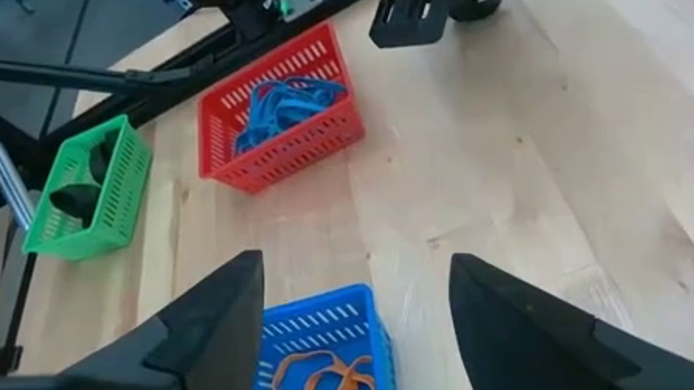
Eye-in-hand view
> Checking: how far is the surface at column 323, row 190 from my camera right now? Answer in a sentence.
The camera depth at the surface at column 323, row 190 is 435mm.
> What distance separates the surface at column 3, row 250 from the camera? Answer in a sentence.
Looking through the camera, the surface at column 3, row 250 is about 2352mm away.
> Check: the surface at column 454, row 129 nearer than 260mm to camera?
no
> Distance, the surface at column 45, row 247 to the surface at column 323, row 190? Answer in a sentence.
The direct distance between the surface at column 45, row 247 and the surface at column 323, row 190 works out to 305mm.
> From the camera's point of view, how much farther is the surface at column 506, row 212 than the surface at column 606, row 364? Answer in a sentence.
Measured from the camera, the surface at column 506, row 212 sits behind the surface at column 606, row 364 by 284mm.
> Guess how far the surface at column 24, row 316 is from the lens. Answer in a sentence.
The surface at column 24, row 316 has a depth from the camera of 549mm.
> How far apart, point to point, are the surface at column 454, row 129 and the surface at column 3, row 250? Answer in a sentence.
The segment joining the surface at column 454, row 129 and the surface at column 3, row 250 has a length of 2653mm.
